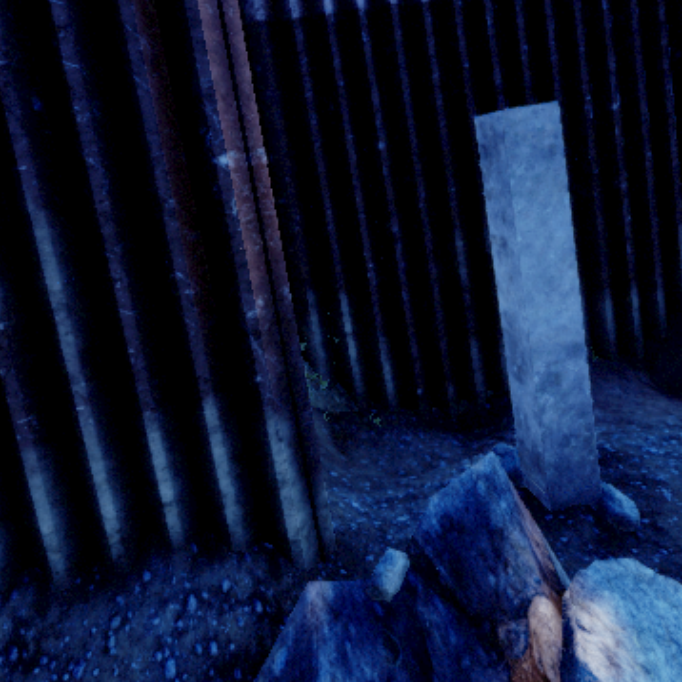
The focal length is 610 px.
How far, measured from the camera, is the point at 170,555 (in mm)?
5609

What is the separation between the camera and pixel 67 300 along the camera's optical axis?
4.93 metres

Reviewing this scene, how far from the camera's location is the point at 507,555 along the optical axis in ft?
14.5

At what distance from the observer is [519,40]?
9036 millimetres

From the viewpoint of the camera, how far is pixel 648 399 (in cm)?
973

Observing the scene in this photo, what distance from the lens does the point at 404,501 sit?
7.48 meters

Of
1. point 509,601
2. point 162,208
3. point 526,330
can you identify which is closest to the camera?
point 509,601

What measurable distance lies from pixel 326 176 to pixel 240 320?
4.43 m

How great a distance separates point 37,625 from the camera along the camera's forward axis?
17.5ft

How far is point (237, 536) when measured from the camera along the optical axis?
5.72m

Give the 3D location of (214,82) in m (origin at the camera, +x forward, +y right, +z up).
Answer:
(4.71, -1.04, 2.11)

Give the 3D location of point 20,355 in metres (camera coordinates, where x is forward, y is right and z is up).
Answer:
(5.00, -2.62, -0.09)

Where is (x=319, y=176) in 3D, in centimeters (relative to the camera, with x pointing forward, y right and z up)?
(895, -34, 253)

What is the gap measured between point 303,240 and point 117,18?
4943mm

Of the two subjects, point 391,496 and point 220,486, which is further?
point 391,496

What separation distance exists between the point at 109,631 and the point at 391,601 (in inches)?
104

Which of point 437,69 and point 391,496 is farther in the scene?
point 437,69

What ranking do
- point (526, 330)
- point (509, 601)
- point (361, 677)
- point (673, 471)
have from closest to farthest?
point (361, 677) → point (509, 601) → point (526, 330) → point (673, 471)

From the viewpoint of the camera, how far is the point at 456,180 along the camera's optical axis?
9470 millimetres

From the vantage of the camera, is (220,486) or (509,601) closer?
(509,601)

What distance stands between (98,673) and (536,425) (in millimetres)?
4518

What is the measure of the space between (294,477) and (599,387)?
20.9ft

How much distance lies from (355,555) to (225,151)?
162 inches
